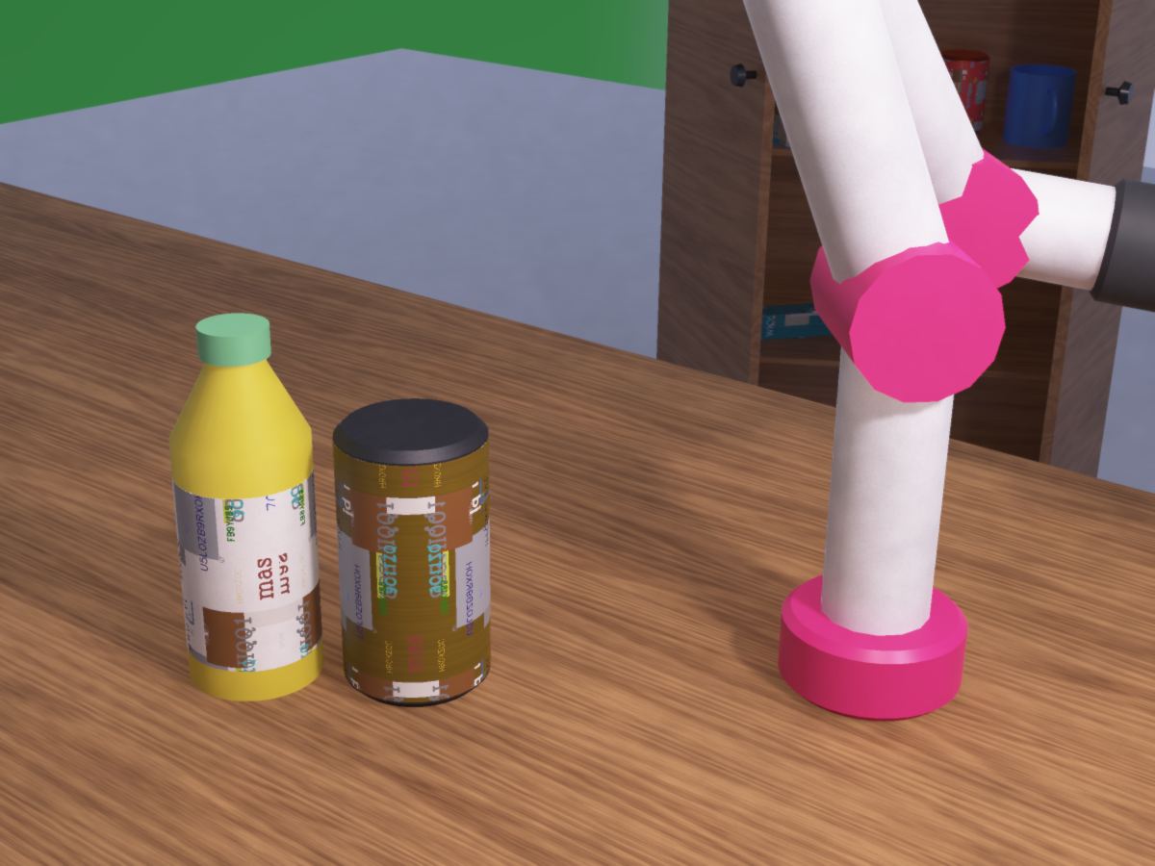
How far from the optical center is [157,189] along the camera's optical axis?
446.9cm

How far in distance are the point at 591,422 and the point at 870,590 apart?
344 mm

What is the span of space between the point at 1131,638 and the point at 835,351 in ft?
5.452

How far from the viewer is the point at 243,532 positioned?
692 millimetres

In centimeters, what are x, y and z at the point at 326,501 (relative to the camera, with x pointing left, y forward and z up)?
(13.8, 91.3, -3.8)

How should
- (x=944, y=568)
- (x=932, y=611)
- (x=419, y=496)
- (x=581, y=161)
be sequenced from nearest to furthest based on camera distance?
(x=419, y=496) → (x=932, y=611) → (x=944, y=568) → (x=581, y=161)

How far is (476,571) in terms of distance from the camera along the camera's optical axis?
709mm

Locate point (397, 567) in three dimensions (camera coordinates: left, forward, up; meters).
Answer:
(0.075, 0.690, -0.056)

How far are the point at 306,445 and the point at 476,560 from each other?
8.7 cm

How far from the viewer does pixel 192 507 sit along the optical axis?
69.3 centimetres

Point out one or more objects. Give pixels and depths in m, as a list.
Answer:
- can (413, 550): 0.687 m

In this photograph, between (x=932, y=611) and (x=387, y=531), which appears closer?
(x=387, y=531)

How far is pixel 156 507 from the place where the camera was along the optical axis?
90.3 cm

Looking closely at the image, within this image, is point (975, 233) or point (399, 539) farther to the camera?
point (975, 233)

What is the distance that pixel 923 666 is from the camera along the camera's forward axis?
704 mm

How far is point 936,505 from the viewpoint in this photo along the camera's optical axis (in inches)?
27.64

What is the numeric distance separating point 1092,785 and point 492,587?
0.301 metres

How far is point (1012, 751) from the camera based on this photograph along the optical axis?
695 millimetres
